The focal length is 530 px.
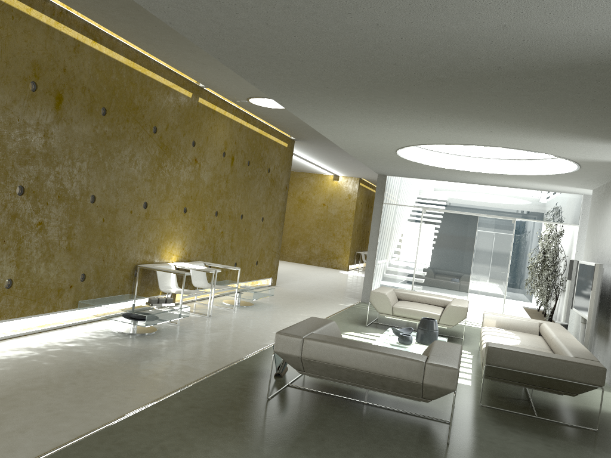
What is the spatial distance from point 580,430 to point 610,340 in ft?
8.36

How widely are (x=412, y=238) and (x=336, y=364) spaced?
22.8 feet

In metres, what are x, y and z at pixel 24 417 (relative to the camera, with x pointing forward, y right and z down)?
(3.46, -1.84, 1.23)

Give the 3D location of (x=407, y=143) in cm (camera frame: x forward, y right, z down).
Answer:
(691, 134, -112)

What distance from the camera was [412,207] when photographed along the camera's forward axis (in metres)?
10.8

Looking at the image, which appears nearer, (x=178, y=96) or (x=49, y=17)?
(x=49, y=17)

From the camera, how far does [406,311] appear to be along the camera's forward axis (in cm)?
809

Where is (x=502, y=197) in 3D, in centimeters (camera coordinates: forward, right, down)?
(1031, 384, -61)

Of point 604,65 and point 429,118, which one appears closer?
point 604,65

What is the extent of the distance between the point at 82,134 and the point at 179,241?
99.7 inches

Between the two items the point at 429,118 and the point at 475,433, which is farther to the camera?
the point at 429,118

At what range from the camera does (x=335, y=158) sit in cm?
1424

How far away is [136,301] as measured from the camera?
6.33 meters

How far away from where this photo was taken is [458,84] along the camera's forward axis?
4.04m

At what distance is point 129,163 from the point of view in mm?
6539

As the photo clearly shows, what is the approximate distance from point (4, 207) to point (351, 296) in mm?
8111

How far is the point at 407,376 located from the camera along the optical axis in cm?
403

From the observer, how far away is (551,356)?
4.84 m

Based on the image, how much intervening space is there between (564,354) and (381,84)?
3206 mm

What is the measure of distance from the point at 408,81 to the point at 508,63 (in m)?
0.88

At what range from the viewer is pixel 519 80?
148 inches

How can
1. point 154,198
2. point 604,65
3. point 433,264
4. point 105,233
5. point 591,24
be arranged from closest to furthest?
point 591,24 < point 604,65 < point 105,233 < point 154,198 < point 433,264

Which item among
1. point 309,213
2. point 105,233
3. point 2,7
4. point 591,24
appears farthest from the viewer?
point 309,213
